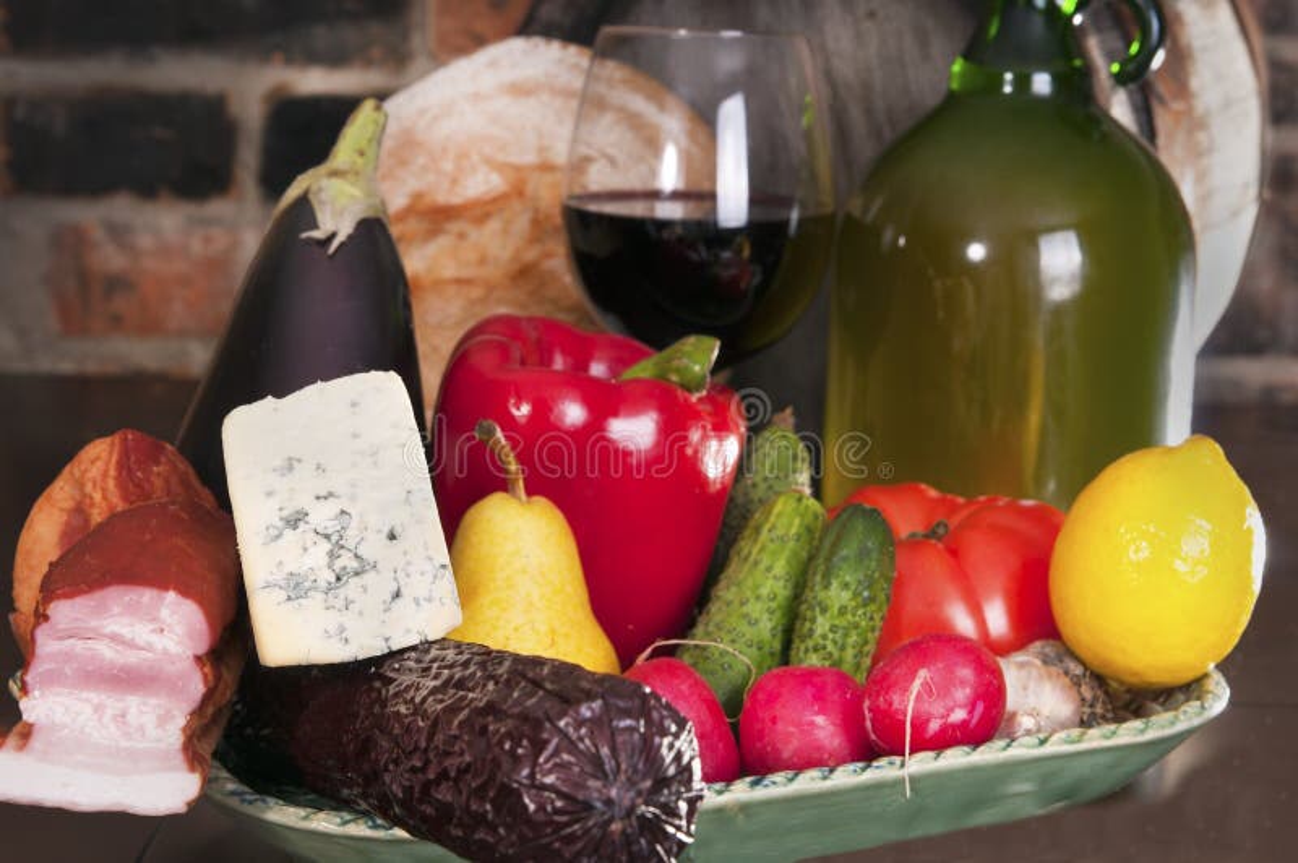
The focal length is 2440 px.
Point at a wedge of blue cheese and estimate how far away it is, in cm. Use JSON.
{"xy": [336, 524], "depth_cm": 71.1}
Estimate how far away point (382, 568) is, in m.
0.71
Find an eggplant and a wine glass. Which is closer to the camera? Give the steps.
Eggplant: pixel (312, 300), depth: about 86.7 cm
Wine glass: pixel (700, 185), depth: about 96.0 cm
Comparison: 86.7 < 96.0
Answer: eggplant
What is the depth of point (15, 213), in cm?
119.2
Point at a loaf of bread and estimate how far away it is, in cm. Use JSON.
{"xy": [511, 180], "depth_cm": 107.7}
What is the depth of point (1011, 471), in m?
0.93
